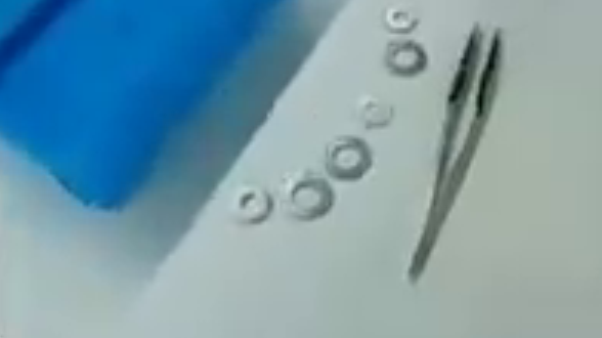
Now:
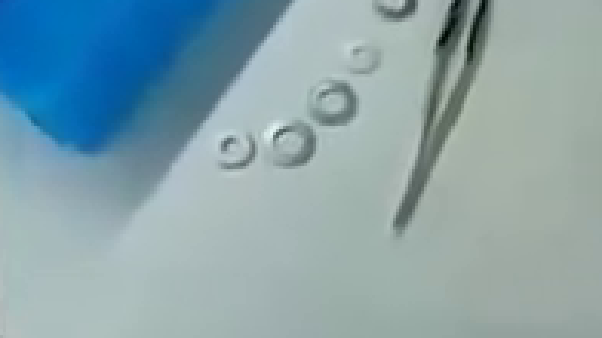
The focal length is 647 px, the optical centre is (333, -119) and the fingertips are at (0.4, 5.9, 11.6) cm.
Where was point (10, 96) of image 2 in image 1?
[34, 155]
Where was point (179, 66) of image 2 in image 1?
[197, 124]
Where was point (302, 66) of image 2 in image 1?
[317, 122]
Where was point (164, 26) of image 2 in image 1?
[180, 85]
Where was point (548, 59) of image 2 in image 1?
[559, 106]
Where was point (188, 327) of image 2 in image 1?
out of view
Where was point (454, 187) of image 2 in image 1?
[465, 232]
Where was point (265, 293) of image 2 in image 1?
out of view
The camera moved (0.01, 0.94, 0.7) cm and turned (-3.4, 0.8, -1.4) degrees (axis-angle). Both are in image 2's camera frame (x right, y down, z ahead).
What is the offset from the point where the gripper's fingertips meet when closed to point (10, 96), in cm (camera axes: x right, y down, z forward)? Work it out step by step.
Match in image 1: (34, 155)
Lens distortion: too large to triangulate
Depth by eye ≈ 18.1 cm
Right of the camera ≈ -10.4 cm
Down from the camera ≈ 6.9 cm
Offset = (right, down, depth) − fingertips = (-10.4, 6.9, 18.1) − (0.4, 5.9, 11.6) = (-10.8, 1.0, 6.5) cm
Between the fingers? no
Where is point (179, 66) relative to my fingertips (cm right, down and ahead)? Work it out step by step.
Match in image 1: (197, 124)
Lens distortion: too large to triangulate
Depth by eye ≈ 24.9 cm
Right of the camera ≈ -6.2 cm
Down from the camera ≈ 7.5 cm
Offset = (right, down, depth) − fingertips = (-6.2, 7.5, 24.9) − (0.4, 5.9, 11.6) = (-6.6, 1.6, 13.3) cm
Between the fingers? no
